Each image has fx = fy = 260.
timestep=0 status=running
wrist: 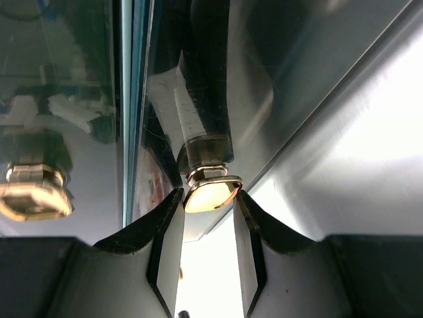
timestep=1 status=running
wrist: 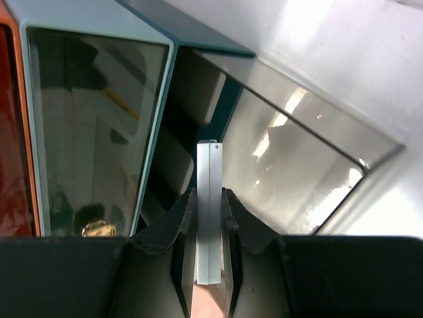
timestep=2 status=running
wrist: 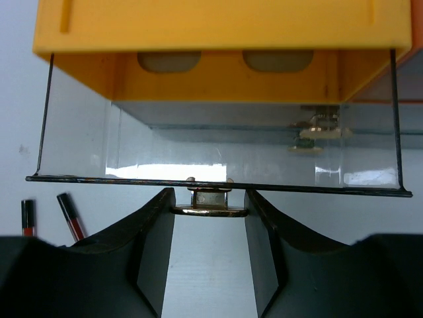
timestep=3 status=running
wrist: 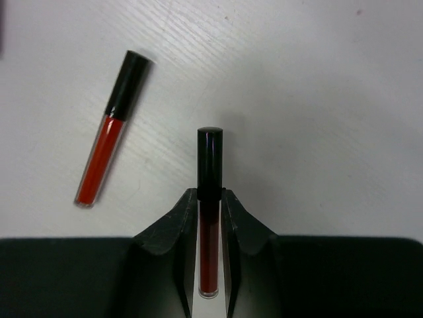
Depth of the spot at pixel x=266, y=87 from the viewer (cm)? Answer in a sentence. From where the picture was taken, the spot at pixel x=266, y=87 is about 15.0cm away.
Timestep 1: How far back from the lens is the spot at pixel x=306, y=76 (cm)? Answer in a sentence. The distance between the lens and the spot at pixel x=306, y=76 is 18.4cm.
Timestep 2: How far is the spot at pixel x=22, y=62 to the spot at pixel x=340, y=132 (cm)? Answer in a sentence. The actual distance between the spot at pixel x=22, y=62 and the spot at pixel x=340, y=132 is close to 44.9cm.
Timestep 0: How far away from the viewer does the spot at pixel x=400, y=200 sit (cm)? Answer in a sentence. The photo places the spot at pixel x=400, y=200 at a depth of 8.7cm.
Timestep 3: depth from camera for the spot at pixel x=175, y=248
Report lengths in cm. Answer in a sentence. From the lens, the spot at pixel x=175, y=248 is about 6.5cm away.
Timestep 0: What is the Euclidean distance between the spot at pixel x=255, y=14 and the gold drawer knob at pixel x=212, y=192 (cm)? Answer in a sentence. Between the spot at pixel x=255, y=14 and the gold drawer knob at pixel x=212, y=192, the distance is 8.2cm.
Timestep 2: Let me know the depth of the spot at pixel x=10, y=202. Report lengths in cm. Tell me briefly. The depth of the spot at pixel x=10, y=202 is 36.5cm.
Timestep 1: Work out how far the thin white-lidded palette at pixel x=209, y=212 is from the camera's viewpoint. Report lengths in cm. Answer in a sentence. The photo places the thin white-lidded palette at pixel x=209, y=212 at a depth of 13.2cm.
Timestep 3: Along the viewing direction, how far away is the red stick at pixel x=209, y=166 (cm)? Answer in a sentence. From the lens, the red stick at pixel x=209, y=166 is about 12.8cm away.
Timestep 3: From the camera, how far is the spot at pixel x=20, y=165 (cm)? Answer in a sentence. The range from the camera to the spot at pixel x=20, y=165 is 17.3cm.
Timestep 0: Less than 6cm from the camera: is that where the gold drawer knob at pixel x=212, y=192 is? no
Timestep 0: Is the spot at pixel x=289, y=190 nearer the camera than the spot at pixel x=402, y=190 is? no
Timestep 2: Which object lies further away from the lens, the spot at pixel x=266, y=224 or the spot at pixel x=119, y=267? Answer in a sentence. Of the spot at pixel x=266, y=224 and the spot at pixel x=119, y=267, the more remote from the camera is the spot at pixel x=266, y=224.
